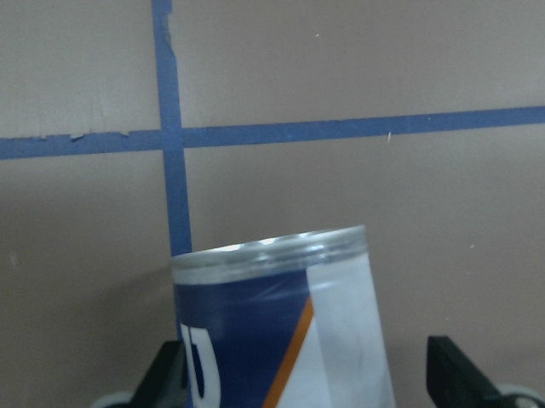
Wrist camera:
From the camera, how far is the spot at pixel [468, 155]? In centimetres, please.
21.0 cm

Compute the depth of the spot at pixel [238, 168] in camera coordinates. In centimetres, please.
19.0 cm

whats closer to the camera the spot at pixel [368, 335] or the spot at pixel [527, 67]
the spot at pixel [368, 335]

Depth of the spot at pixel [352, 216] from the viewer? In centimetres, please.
19.7 cm

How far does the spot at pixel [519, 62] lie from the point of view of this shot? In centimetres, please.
22.0 cm

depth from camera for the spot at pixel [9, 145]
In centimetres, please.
17.4 cm

